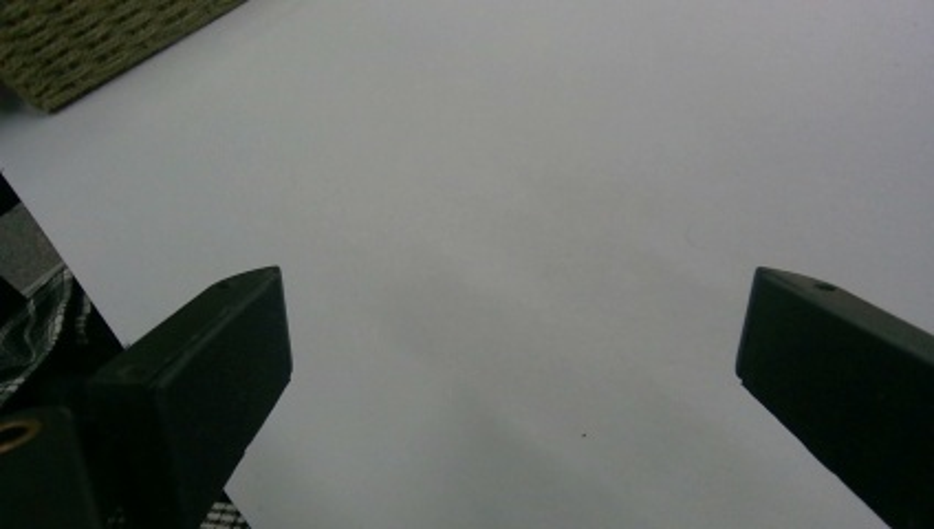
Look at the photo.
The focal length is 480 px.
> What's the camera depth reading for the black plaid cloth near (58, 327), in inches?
roughly 11.6in
